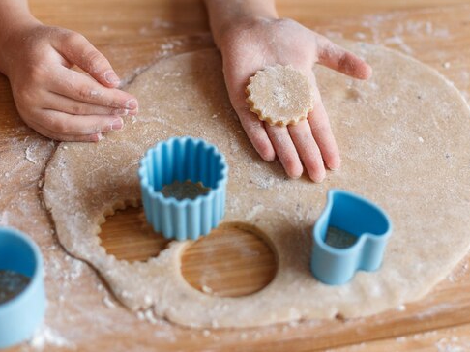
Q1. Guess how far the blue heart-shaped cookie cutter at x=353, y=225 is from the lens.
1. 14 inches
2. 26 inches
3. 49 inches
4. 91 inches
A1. 2

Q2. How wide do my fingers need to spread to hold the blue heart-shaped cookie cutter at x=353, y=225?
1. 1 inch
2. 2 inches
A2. 2

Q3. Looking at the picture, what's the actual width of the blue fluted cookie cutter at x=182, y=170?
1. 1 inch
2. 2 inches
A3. 2

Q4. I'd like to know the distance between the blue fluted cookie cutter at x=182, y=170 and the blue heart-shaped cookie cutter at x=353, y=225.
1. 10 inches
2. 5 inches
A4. 2

